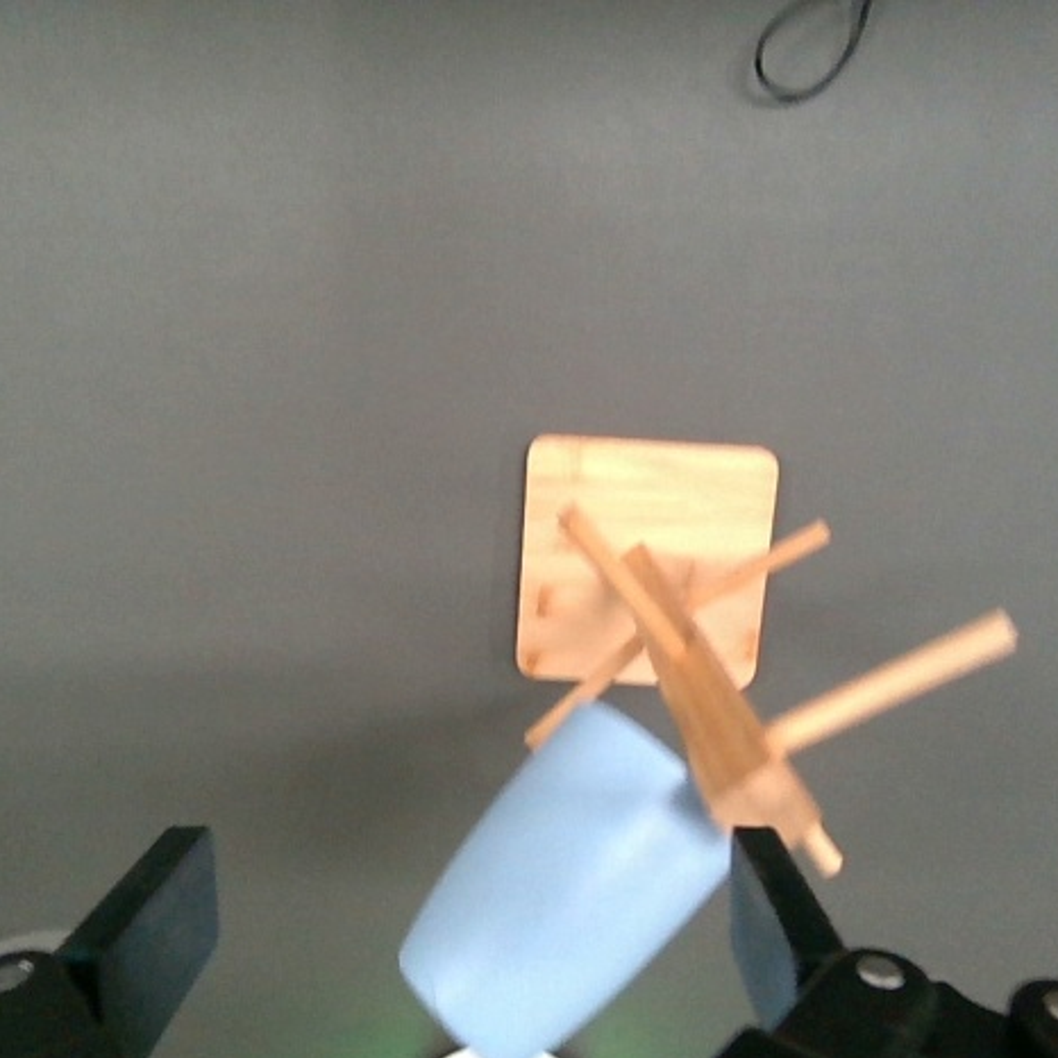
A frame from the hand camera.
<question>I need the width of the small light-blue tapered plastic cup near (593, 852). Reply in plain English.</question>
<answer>That'd be about 7.0 centimeters.</answer>
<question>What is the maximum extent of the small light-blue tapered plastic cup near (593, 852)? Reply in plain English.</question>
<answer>11.2 centimeters.</answer>
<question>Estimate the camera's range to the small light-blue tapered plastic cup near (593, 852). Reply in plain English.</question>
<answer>It's roughly 27.0 centimeters from the lens.</answer>
